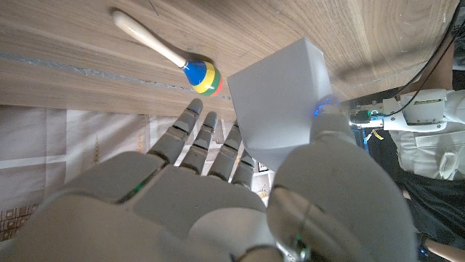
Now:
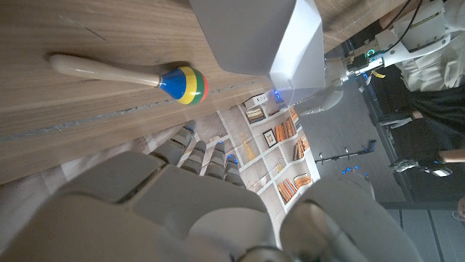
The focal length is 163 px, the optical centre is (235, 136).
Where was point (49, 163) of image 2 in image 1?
[58, 103]
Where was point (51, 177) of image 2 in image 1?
[54, 117]
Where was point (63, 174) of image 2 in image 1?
[65, 119]
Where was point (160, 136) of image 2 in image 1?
[163, 120]
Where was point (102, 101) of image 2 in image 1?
[131, 64]
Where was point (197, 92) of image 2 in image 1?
[212, 86]
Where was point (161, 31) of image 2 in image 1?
[201, 26]
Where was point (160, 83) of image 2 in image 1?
[184, 66]
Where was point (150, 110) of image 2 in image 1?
[164, 91]
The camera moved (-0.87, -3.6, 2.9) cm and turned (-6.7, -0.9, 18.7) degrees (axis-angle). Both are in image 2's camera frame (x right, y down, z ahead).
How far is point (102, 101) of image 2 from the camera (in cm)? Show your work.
In image 1: (131, 64)
Lens distortion: small, but non-square pixels can throw off triangulation
Depth by eye ~ 24.9 cm
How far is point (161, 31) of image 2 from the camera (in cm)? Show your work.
In image 1: (201, 26)
Lens distortion: small, but non-square pixels can throw off triangulation
Depth by eye ~ 17.9 cm
